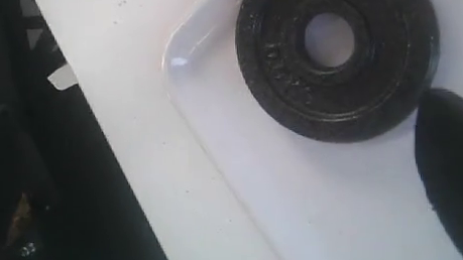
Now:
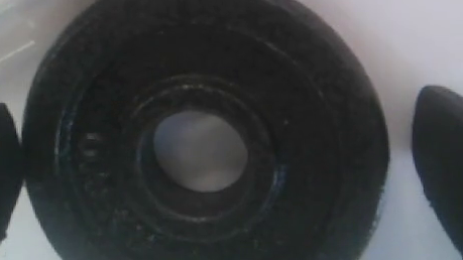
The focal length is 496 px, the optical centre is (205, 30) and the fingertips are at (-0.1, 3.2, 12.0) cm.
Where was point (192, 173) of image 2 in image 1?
[328, 58]
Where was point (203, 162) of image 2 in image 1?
[332, 51]
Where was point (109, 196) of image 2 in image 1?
[286, 75]
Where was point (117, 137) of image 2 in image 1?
[282, 39]
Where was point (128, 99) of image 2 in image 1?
[285, 17]
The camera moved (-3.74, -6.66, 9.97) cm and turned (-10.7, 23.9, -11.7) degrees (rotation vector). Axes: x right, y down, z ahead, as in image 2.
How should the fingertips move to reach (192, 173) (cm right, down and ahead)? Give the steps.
Same point in image 1: (328, 58)
Lens distortion: small
With the camera's turn undone = (328, 58) rotated by (10.7, -23.9, 11.7) degrees = (120, -33)
Parallax in y = -33 − 173 = -206 px
Pixels from centre = -33 − 30 = -63 px
Depth = (focal length × move down − pixels from centre × move ahead) ÷ parallax = (496 × (-6.66) − (-63) × 9.97) ÷ (-206) = (-3303.36 − (-628.11)) ÷ (-206) = -2675.25 ÷ (-206) = 13.0 cm
Right of the camera = (x − centre x) × depth ÷ focal length = (192 − 205) × 13.0 ÷ 496 = -0.3 cm
Down from the camera = (y − centre y) × depth ÷ focal length = (173 − 30) × 13.0 ÷ 496 = 3.7 cm
From the fingertips = (right, down, depth) − fingertips = (-0.3, 3.7, 13.0) − (-0.1, 3.2, 12.0) = (-0.2, 0.5, 1.0) cm
Between the fingers? maybe
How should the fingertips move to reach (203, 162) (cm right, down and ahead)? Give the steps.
Same point in image 1: (332, 51)
Lens distortion: small
With the camera's turn undone = (332, 51) rotated by (10.7, -23.9, 11.7) degrees = (125, -39)
Parallax in y = -39 − 162 = -201 px
Pixels from centre = -39 − 30 = -69 px
Depth = (focal length × move down − pixels from centre × move ahead) ÷ parallax = (496 × (-6.66) − (-69) × 9.97) ÷ (-201) = (-3303.36 − (-687.93)) ÷ (-201) = -2615.43 ÷ (-201) = 13.0 cm
Right of the camera = (x − centre x) × depth ÷ focal length = (203 − 205) × 13.0 ÷ 496 = -0.1 cm
Down from the camera = (y − centre y) × depth ÷ focal length = (162 − 30) × 13.0 ÷ 496 = 3.5 cm
From the fingertips = (right, down, depth) − fingertips = (-0.1, 3.5, 13.0) − (-0.1, 3.2, 12.0) = (0.0, 0.3, 1.0) cm
Between the fingers? maybe
